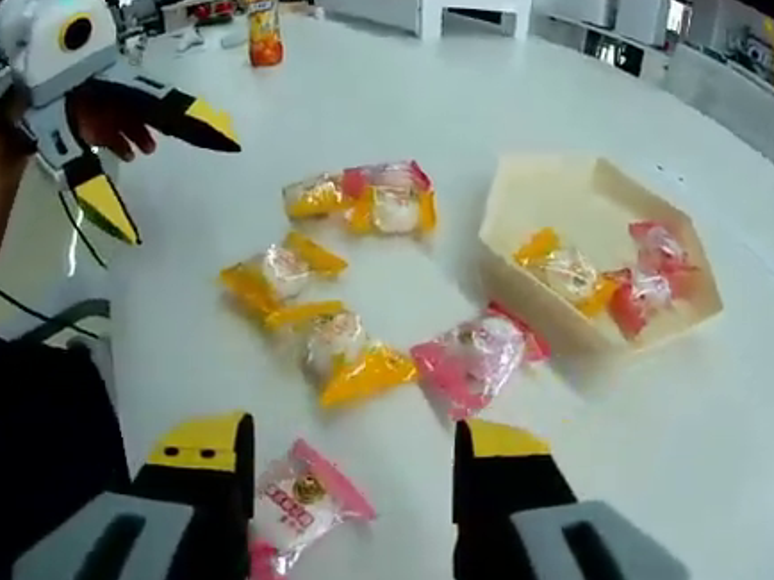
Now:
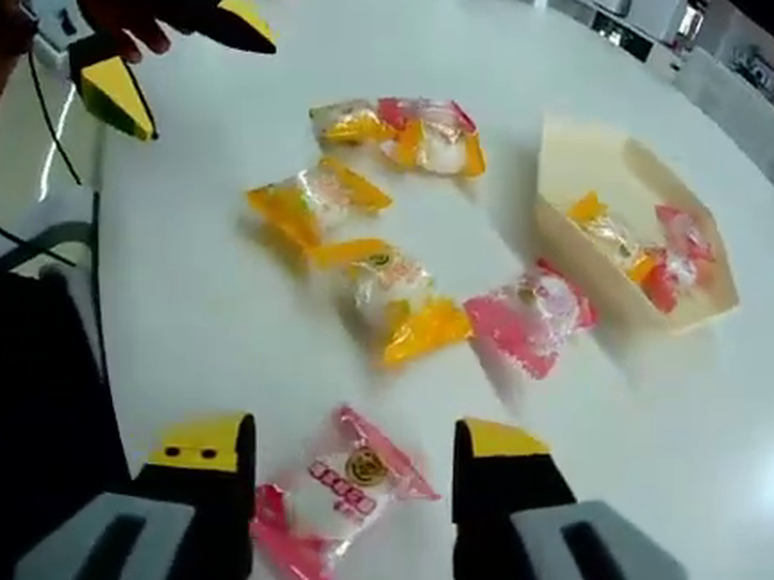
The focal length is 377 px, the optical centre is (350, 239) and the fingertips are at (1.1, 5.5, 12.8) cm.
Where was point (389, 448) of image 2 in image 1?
[333, 473]
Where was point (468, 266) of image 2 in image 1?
[418, 315]
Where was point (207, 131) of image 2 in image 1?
[191, 219]
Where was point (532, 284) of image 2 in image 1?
[471, 328]
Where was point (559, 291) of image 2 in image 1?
[500, 332]
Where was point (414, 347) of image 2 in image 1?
[354, 389]
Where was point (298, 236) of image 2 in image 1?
[263, 304]
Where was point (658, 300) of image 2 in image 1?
[624, 322]
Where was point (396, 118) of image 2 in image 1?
[359, 186]
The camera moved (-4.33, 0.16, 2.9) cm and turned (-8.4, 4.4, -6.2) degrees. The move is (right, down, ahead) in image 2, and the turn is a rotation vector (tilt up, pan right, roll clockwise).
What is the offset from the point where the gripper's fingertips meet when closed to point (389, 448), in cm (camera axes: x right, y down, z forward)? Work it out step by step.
Same point in image 1: (333, 473)
Lens distortion: too large to triangulate
Estimated depth ≈ 12.0 cm
Right of the camera ≈ 1.4 cm
Down from the camera ≈ 7.5 cm
Offset = (right, down, depth) − fingertips = (1.4, 7.5, 12.0) − (1.1, 5.5, 12.8) = (0.3, 2.0, -0.8) cm
Between the fingers? no
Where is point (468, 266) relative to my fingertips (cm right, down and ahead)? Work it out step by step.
Same point in image 1: (418, 315)
Lens distortion: small
With the camera's turn undone = (418, 315) rotated by (8.4, -4.4, 6.2) degrees = (382, 263)
Shift in x = 382 − 468 = -86 px
Pixels from centre = 382 − 350 = 32 px
Depth = (focal length × move right − pixels from centre × move ahead) ÷ shift = (377 × (-4.33) − 32 × 2.9) ÷ (-86) = (-1632.41 − 92.8) ÷ (-86) = -1725.21 ÷ (-86) = 20.1 cm
Right of the camera ≈ 6.5 cm
Down from the camera ≈ 1.5 cm
Offset = (right, down, depth) − fingertips = (6.5, 1.5, 20.1) − (1.1, 5.5, 12.8) = (5.4, -4.0, 7.3) cm
Between the fingers? no
